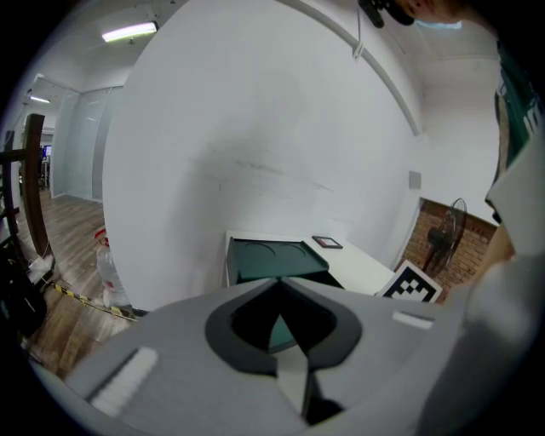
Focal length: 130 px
Depth estimate for the spot at (272, 256), please. (Unit: mm) Roughly is fine. Don't use digits. Three hundred fifteen millimetres
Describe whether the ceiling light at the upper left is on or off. The ceiling light is on.
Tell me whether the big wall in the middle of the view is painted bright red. No, it's white
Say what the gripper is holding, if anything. Nothing visible
How far into the scene is pixel (310, 131), counting from the camera (mm)? Roughly is fine. Don't use digits. Five hundred five millimetres
